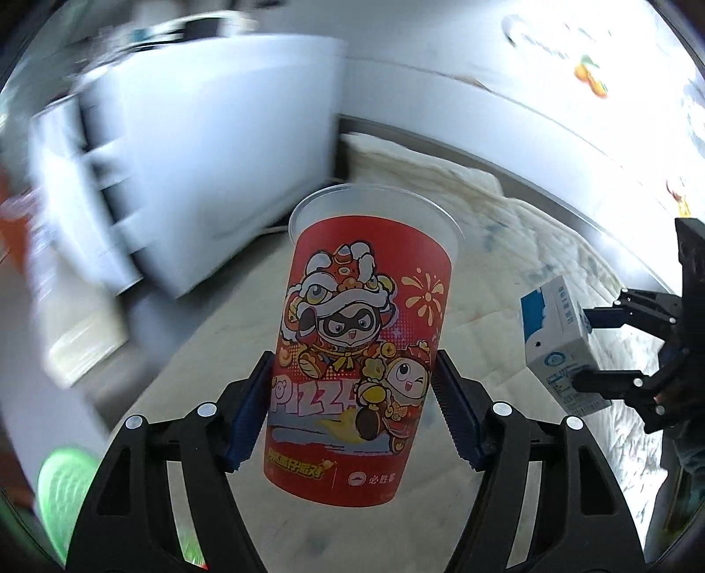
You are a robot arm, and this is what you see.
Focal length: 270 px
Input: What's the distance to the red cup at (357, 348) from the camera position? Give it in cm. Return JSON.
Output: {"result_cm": 8.6}
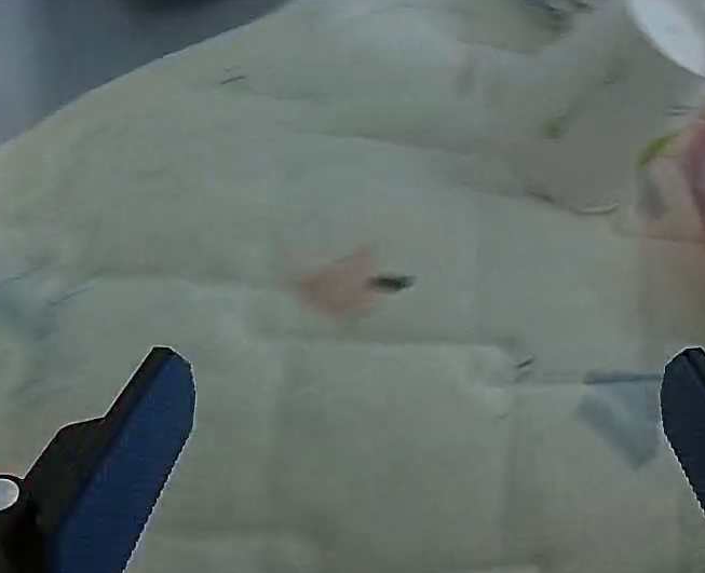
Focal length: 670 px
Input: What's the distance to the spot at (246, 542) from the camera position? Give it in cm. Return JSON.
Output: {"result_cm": 18.2}
